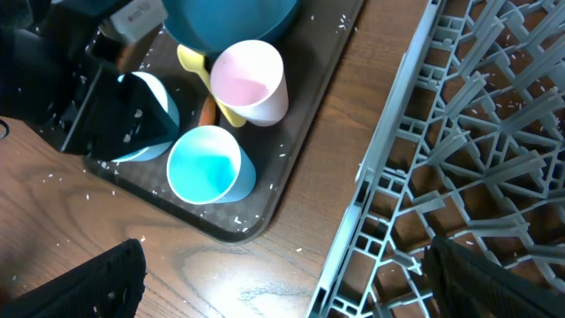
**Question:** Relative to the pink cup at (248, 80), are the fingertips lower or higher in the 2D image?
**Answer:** lower

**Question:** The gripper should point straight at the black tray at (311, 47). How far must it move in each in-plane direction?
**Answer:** 39 mm right, 47 mm up

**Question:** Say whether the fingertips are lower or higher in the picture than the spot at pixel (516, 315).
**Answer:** higher

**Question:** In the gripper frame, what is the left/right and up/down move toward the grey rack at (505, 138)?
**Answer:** 224 mm right, 29 mm down

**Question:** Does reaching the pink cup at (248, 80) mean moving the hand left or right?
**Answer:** left

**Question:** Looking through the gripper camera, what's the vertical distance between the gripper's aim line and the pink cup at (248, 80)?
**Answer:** 14 mm up

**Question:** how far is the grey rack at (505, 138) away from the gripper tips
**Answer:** 300 mm

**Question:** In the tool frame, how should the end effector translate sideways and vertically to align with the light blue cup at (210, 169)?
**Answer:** 81 mm left, 78 mm down

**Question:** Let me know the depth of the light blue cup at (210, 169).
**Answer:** 330 mm

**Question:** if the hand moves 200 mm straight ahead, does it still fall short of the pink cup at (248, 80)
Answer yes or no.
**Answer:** yes

